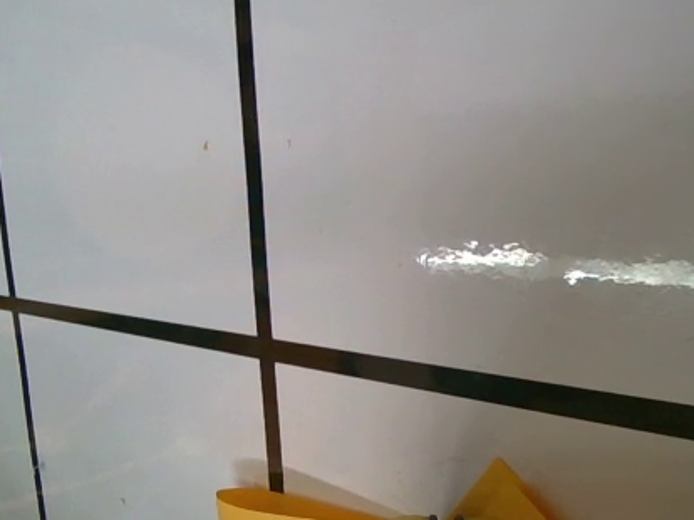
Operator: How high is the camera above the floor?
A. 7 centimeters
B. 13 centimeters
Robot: A.
